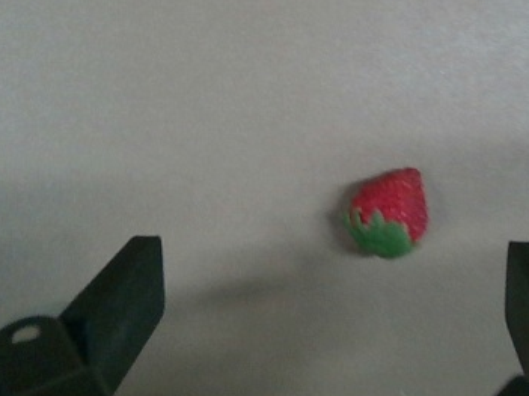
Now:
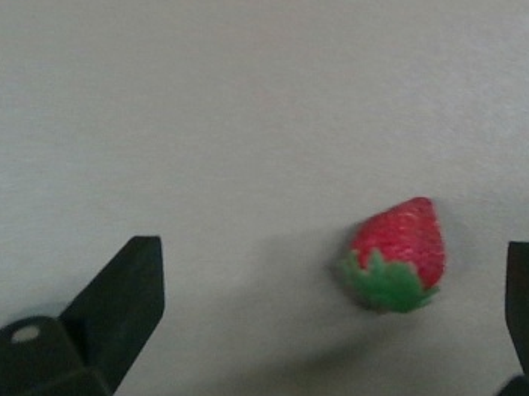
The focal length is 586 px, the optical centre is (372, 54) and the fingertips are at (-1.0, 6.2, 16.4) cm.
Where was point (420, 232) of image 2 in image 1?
[412, 199]
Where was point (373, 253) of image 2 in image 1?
[371, 213]
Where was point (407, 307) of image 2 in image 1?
[397, 255]
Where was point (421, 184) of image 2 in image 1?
[412, 152]
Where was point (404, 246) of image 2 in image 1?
[399, 209]
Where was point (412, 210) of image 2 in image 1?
[405, 179]
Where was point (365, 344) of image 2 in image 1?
[360, 284]
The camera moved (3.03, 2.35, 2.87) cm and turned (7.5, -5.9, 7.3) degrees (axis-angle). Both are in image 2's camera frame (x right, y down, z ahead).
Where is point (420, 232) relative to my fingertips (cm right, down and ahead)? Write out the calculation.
Match in image 1: (412, 199)
Lens distortion: small
With the camera's turn undone = (412, 199) rotated by (-7.5, 5.9, -7.3) degrees = (501, 276)
Parallax in x = 501 - 420 = 81 px
Pixels from centre = 501 - 372 = 129 px
Depth = (focal length * move right - pixels from centre * move ahead) / parallax = (586 * 3.03 - 129 * 2.87) / 81 = (1775.58 - 370.23) / 81 = 1405.35 / 81 = 17.3 cm
Right of the camera = (x - centre x) * depth / focal length = (420 - 372) * 17.3 / 586 = 1.4 cm
Down from the camera = (y - centre y) * depth / focal length = (232 - 54) * 17.3 / 586 = 5.3 cm
Offset = (right, down, depth) - fingertips = (1.4, 5.3, 17.3) - (-1.0, 6.2, 16.4) = (2.4, -0.9, 0.9) cm
Between the fingers? maybe
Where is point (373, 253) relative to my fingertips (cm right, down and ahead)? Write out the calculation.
Match in image 1: (371, 213)
Lens distortion: small
With the camera's turn undone = (371, 213) rotated by (-7.5, 5.9, -7.3) degrees = (459, 295)
Parallax in x = 459 - 373 = 86 px
Pixels from centre = 459 - 372 = 87 px
Depth = (focal length * move right - pixels from centre * move ahead) / parallax = (586 * 3.03 - 87 * 2.87) / 86 = (1775.58 - 249.69) / 86 = 1525.89 / 86 = 17.7 cm
Right of the camera = (x - centre x) * depth / focal length = (373 - 372) * 17.7 / 586 = 0.0 cm
Down from the camera = (y - centre y) * depth / focal length = (253 - 54) * 17.7 / 586 = 6.0 cm
Offset = (right, down, depth) - fingertips = (0.0, 6.0, 17.7) - (-1.0, 6.2, 16.4) = (1.0, -0.2, 1.3) cm
Between the fingers? maybe
